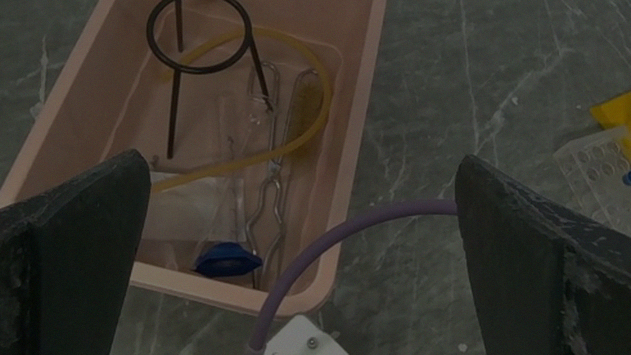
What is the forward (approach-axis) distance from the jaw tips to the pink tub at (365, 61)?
Approx. 209 mm.
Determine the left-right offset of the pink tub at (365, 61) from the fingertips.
36 mm right.
